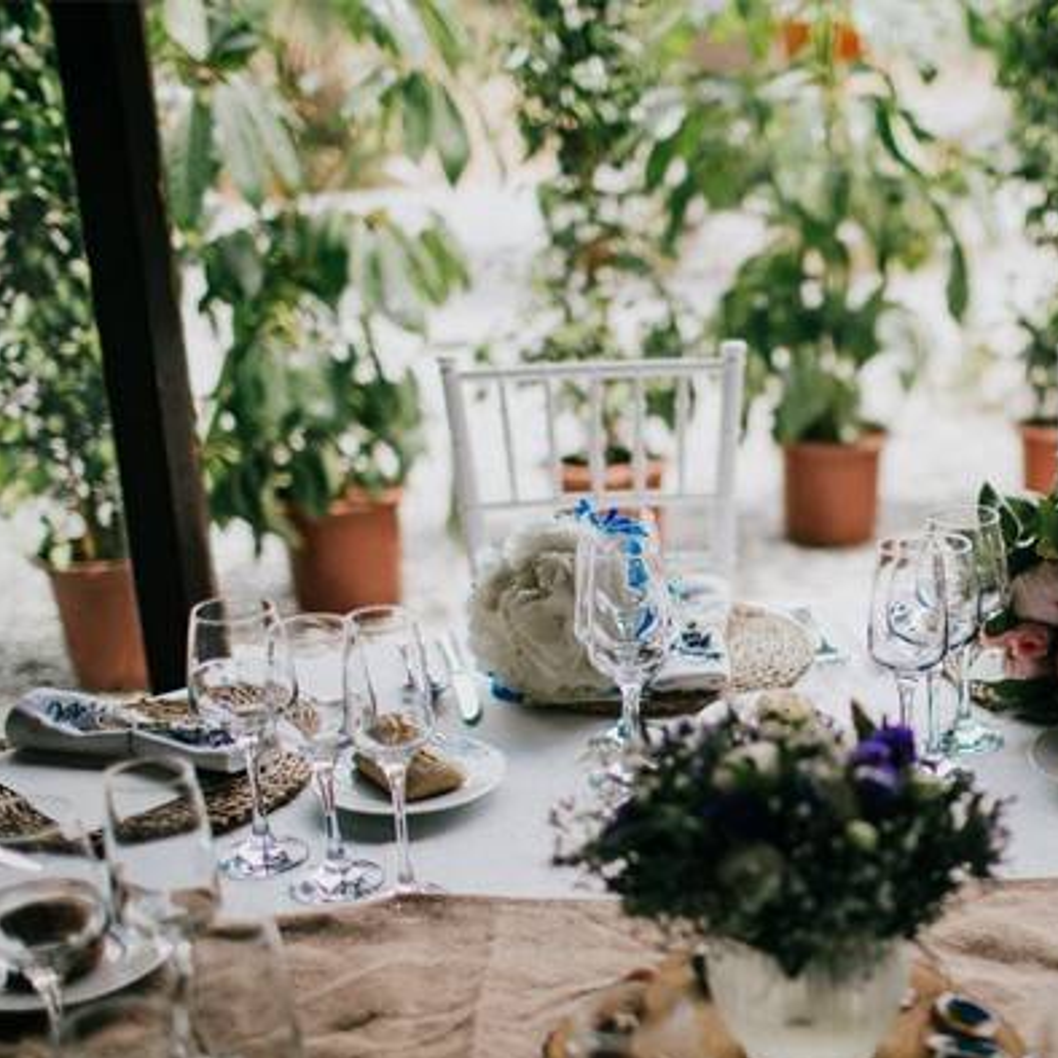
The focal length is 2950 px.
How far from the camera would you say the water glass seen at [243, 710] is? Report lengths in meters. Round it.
2.0 meters
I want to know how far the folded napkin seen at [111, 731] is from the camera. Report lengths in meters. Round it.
2.2 meters
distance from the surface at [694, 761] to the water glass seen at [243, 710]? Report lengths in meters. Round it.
0.5 meters
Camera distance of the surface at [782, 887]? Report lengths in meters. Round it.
1.6 meters
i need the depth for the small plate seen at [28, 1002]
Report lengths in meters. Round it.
1.8 meters
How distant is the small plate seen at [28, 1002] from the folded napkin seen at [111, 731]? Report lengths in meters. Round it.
0.4 meters
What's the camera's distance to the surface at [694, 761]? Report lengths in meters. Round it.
1.7 meters
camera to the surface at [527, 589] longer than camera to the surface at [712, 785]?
Yes
